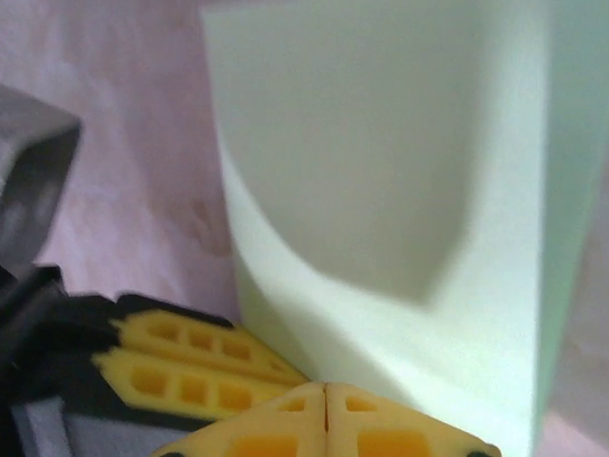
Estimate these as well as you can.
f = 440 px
The point at [445, 159] appears at a camera distance of 102 millimeters.
In this photo, of the point at [64, 63] and the point at [501, 1], the more distant one is the point at [64, 63].
Taking the point at [553, 92] as the reference, the point at [408, 349] is farther away by 31 millimeters.
Measured point to point, the point at [408, 349] and the point at [64, 63] are 235 millimeters apart.
